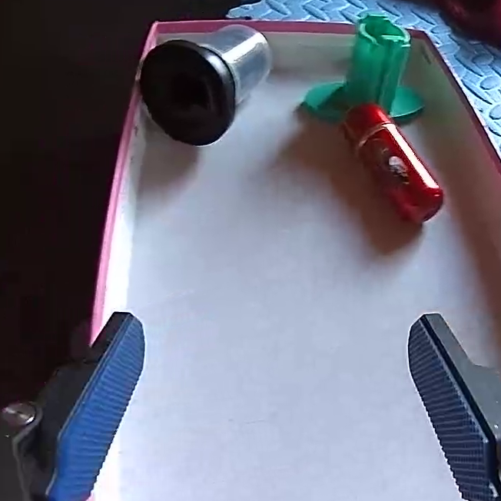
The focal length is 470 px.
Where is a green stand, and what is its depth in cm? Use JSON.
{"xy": [383, 46], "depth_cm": 24.3}
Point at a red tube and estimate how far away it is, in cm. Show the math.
Location: (369, 130)
Edges: (373, 176), (412, 148)
Size in pixels = √((412 − 373)² + (176 − 148)²) = 48 px
Physical size ≈ 2.5 cm
Distance from the camera = focal length × physical size / size in pixels = 470 × 2.5 / 48 = 24.5 cm
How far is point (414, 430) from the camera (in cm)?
16.6
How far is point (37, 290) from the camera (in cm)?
21.0
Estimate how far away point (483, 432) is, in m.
0.068
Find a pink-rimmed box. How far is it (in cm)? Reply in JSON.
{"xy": [276, 452], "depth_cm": 15.9}
